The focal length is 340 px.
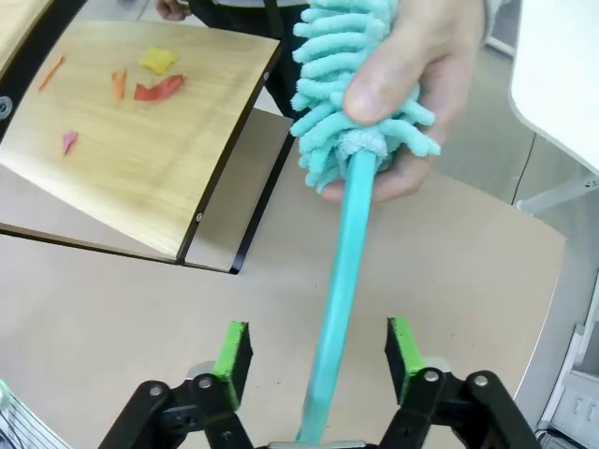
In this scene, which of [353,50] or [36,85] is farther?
[36,85]

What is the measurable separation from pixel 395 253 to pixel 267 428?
0.256m

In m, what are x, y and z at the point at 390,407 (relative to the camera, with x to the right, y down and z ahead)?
(0.113, 0.194, 0.338)

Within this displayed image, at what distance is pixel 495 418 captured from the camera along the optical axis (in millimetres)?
73

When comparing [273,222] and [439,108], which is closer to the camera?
[439,108]

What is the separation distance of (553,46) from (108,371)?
2.733ft

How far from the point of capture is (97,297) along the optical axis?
1.453 ft

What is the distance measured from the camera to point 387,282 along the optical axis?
359mm

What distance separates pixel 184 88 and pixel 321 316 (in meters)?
0.271

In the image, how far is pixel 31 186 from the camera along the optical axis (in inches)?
20.36

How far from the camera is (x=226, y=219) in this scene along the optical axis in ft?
1.357

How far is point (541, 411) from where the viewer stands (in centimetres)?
94.0

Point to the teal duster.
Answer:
[342, 244]

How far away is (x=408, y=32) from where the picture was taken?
4.92 inches

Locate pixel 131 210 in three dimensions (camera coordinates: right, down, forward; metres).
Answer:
(-0.130, -0.020, 0.261)

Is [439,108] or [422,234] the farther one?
[422,234]

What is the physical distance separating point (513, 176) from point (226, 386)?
4.668 feet

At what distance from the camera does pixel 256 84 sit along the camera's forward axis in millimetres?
251
